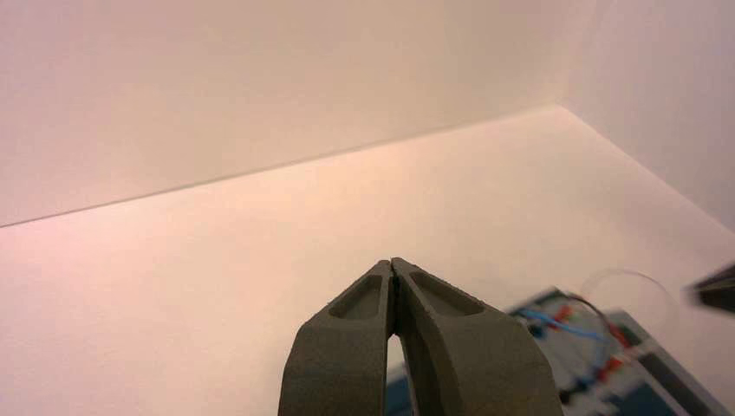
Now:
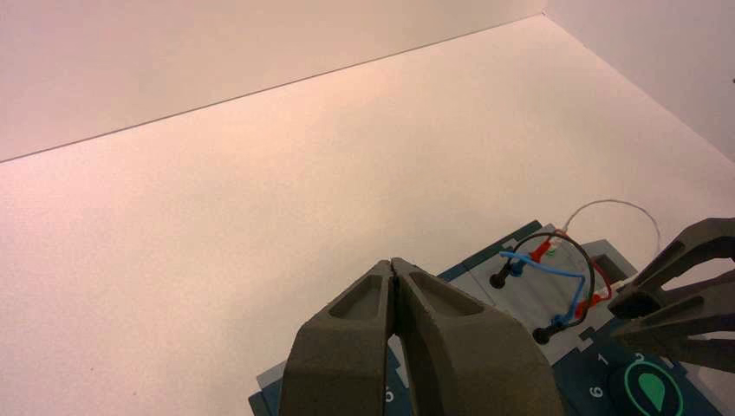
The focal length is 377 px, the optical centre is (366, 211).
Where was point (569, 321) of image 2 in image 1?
[588, 381]
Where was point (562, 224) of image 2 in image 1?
[581, 291]
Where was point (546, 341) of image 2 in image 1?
[568, 401]
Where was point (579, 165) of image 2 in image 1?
[596, 238]
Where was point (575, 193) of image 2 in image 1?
[593, 264]
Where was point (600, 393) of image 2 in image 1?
out of view
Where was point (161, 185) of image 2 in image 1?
[214, 238]
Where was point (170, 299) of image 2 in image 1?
[215, 342]
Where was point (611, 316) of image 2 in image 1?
[630, 381]
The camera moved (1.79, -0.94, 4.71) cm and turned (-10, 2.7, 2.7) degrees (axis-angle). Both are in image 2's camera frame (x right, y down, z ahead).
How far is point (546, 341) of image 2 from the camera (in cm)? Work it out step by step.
Match in image 1: (568, 401)
Lens distortion: small
Corrected for the turn = (568, 401) rotated by (10, -2.7, -2.7) degrees = (540, 313)
Parallax in y = 313 - 341 = -28 px
Pixels from centre = 313 - 211 = 102 px
Depth = (focal length * move down - pixels from centre * move ahead) / parallax = (377 * (-0.94) - 102 * 4.71) / (-28) = (-354.38 - 480.42) / (-28) = -834.8 / (-28) = 29.8 cm
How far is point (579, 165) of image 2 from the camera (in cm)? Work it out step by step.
Match in image 1: (596, 238)
Lens distortion: small
Corrected for the turn = (596, 238) rotated by (10, -2.7, -2.7) degrees = (573, 162)
Parallax in x = 573 - 579 = -6 px, too small to triangulate
Depth by eye ~ 54.1 cm
